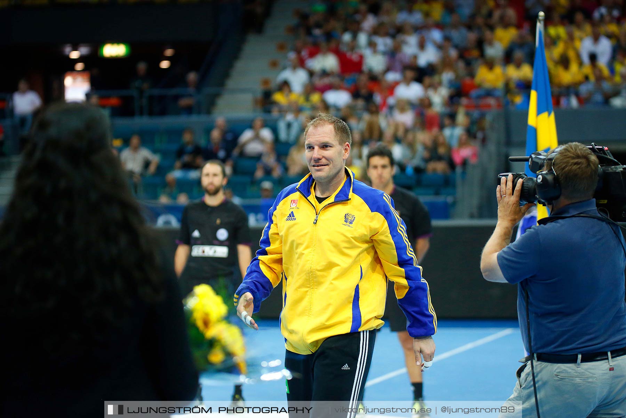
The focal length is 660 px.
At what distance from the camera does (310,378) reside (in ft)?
11.3

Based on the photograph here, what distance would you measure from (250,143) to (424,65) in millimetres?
4820

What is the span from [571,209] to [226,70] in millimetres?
16849

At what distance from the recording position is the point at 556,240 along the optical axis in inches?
114

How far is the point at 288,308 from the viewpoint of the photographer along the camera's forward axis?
349 cm

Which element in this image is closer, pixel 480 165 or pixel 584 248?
pixel 584 248

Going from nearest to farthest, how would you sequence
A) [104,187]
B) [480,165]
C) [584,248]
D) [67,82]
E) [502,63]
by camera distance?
[104,187], [584,248], [480,165], [502,63], [67,82]

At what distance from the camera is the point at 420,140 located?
12945mm

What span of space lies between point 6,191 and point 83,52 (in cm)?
888

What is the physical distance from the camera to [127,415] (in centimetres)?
187

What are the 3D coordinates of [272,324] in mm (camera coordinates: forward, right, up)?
(9711, -599, -1710)

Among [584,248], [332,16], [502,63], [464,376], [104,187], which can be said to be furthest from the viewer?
[332,16]

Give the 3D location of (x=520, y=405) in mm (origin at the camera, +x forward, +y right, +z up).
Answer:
(3104, 980, -926)

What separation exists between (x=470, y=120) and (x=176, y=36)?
10.6 m

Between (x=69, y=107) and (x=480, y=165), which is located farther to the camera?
(x=480, y=165)

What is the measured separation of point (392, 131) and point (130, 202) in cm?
1165

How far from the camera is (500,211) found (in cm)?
318

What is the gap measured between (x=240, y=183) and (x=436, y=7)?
805cm

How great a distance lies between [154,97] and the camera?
18.5 metres

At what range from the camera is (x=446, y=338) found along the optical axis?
8789 millimetres

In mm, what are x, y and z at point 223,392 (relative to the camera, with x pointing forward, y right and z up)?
(6523, -889, -1822)

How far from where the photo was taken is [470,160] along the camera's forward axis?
41.3 ft

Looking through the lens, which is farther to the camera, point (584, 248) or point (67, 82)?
point (67, 82)
